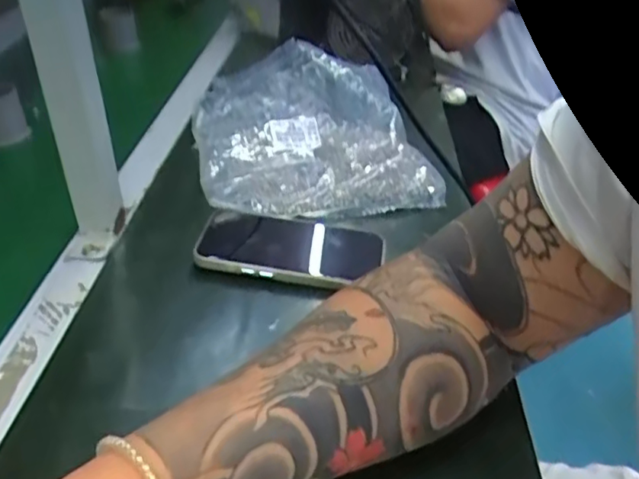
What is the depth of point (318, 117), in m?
0.574
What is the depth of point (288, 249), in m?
0.486
